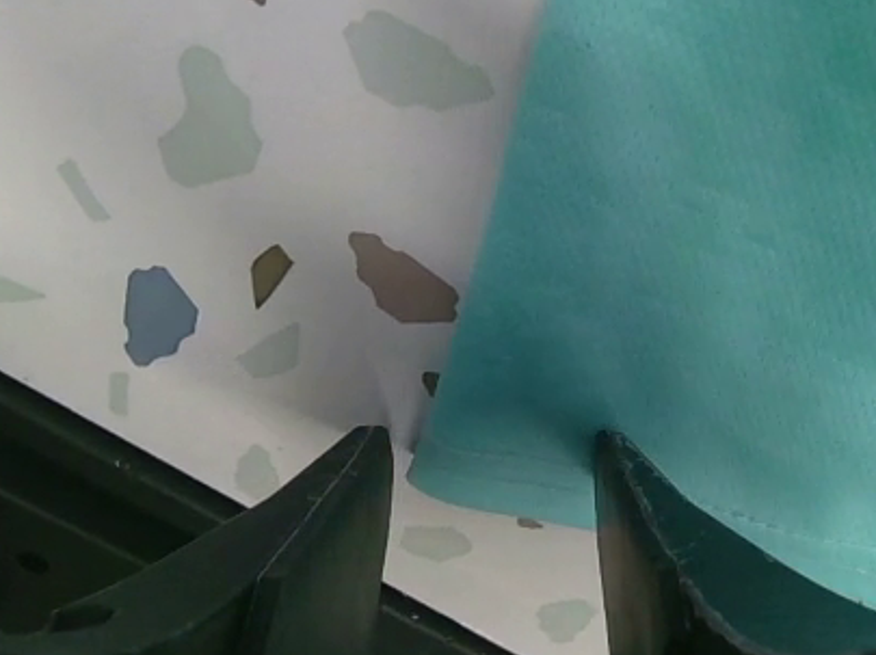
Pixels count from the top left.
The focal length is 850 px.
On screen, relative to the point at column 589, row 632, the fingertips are higher.
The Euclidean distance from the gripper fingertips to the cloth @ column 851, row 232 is 7.0 centimeters.
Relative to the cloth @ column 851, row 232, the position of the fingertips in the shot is lower.
